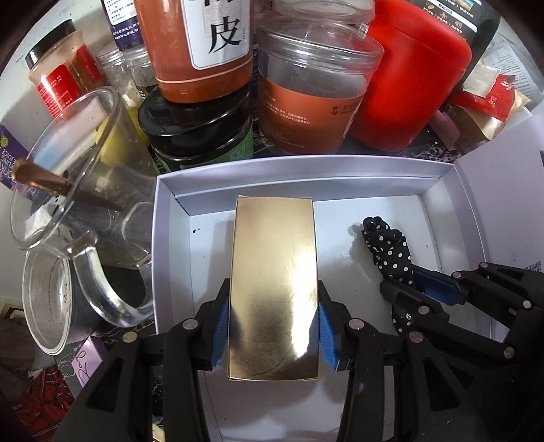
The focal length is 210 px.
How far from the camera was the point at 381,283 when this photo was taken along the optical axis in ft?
0.447

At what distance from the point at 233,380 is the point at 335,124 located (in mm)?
193

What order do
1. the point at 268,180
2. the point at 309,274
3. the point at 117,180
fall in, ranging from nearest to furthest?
the point at 117,180 → the point at 309,274 → the point at 268,180

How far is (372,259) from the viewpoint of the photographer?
14.7cm

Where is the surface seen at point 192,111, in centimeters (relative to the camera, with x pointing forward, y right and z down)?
(9.4, -4.3, -6.4)

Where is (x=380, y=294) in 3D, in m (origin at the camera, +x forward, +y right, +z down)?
(0.139, 0.083, 0.050)

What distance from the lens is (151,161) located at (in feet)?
0.317

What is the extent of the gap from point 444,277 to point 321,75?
14.9 centimetres

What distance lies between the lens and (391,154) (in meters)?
0.182

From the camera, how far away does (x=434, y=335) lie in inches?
2.82

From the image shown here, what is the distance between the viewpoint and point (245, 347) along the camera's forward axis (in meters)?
0.088

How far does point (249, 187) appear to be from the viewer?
0.126 metres

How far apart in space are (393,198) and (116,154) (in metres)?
0.199

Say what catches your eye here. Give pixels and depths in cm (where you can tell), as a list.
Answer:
- orange-labelled clear jar (306, 85)
- glass mug (78, 190)
- open white box (299, 177): 12.5 cm
- black-lidded jar (201, 136): 10.1 cm
- shiny gold box (274, 286): 9.9 cm
- brown bottle (201, 51)

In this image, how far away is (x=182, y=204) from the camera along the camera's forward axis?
0.130 meters

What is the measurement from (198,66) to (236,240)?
9.0 cm

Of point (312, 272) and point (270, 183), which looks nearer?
point (312, 272)

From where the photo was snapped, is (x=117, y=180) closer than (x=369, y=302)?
Yes
